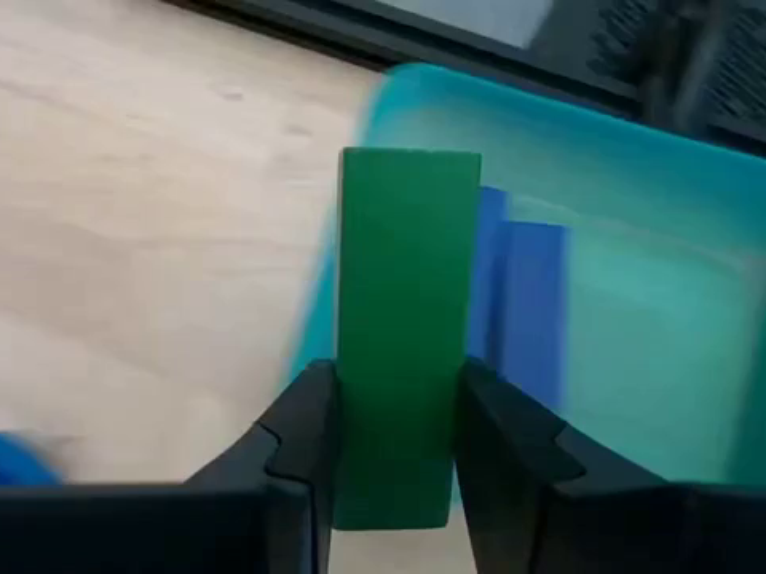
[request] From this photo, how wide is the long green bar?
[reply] ~2.3cm
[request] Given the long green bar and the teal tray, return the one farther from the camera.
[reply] the teal tray
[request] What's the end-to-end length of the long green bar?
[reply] ~7.2cm
